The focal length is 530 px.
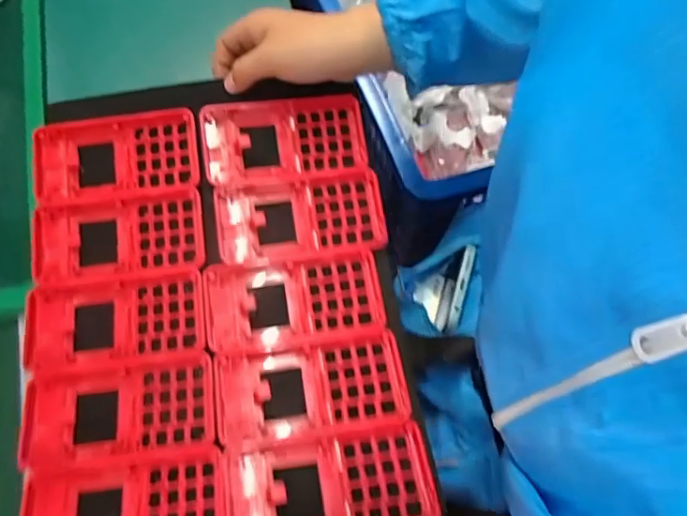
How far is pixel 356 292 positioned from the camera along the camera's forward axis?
0.39 m

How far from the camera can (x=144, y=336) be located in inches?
14.50

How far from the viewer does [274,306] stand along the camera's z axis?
386mm

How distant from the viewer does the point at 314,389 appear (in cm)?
35.8

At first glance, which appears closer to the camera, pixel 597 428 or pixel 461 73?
pixel 597 428

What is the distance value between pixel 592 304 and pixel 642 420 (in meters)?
0.04

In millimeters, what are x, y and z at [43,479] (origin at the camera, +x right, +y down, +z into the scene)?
(-189, 140, 326)

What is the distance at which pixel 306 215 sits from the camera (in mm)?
410

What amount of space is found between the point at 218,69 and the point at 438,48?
17.4cm

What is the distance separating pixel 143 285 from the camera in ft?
1.25

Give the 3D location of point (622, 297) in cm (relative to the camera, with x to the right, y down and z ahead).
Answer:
(9.4, 1.3, 18.6)

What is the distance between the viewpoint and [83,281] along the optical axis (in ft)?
1.22

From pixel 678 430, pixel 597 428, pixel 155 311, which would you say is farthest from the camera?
pixel 155 311

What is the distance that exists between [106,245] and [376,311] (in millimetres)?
293

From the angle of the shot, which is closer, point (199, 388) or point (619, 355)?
point (619, 355)

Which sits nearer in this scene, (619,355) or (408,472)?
(619,355)

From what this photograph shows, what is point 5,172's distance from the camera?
0.58m

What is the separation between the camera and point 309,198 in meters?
0.41

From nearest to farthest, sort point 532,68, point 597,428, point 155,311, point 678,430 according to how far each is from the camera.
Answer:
1. point 678,430
2. point 597,428
3. point 532,68
4. point 155,311

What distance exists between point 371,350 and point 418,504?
0.327ft

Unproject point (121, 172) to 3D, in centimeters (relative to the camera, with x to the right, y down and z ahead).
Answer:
(-17.3, -6.7, 40.6)

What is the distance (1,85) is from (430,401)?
563 mm

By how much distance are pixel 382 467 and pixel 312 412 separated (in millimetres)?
56
